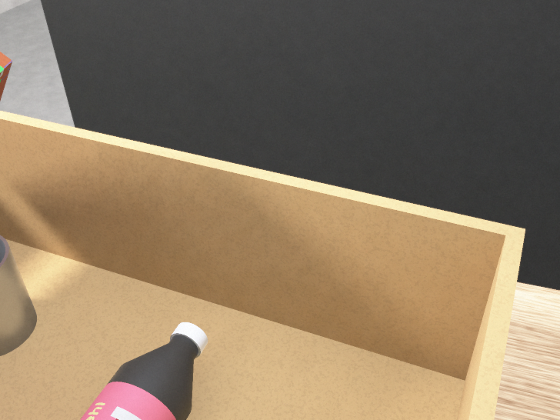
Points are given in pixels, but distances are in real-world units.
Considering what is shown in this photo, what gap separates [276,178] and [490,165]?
0.547m

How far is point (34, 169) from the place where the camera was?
59.0 cm

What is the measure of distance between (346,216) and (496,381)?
7.04 inches

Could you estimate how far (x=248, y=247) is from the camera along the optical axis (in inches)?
21.02

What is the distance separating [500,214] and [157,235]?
24.09 inches

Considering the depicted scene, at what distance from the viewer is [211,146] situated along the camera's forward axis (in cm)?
107.2

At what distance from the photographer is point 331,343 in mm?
560

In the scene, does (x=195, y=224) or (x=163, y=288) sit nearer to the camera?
(x=195, y=224)

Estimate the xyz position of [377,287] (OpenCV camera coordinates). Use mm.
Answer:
(80, 64, 500)

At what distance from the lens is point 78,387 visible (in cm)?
52.9

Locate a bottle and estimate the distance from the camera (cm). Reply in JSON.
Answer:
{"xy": [145, 397], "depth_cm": 44.4}

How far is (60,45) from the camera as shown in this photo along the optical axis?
1.042 meters

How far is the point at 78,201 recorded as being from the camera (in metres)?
0.592

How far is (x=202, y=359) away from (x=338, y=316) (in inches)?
5.07

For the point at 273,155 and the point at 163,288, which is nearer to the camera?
the point at 163,288

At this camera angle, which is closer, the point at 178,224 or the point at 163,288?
the point at 178,224

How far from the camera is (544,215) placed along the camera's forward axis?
94.3cm

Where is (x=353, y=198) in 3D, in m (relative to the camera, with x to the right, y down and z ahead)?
(0.055, -0.008, 0.458)
